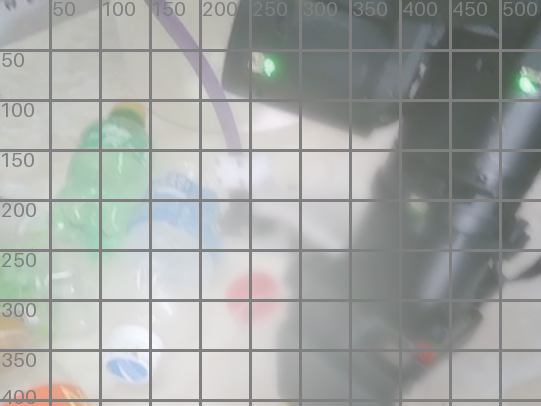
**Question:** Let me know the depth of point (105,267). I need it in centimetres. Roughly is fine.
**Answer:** 43 cm.

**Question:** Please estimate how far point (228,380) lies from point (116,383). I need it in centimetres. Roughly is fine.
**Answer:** 7 cm.

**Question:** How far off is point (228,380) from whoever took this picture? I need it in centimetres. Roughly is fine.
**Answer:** 37 cm.

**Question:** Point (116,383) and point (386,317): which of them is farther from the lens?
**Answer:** Point (116,383).

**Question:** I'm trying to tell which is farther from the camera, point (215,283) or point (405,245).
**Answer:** Point (215,283).

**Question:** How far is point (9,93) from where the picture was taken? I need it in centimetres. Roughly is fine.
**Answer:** 61 cm.

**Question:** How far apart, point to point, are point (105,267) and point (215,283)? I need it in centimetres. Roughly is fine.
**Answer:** 8 cm.

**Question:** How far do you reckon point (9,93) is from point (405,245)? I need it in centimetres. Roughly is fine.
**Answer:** 51 cm.

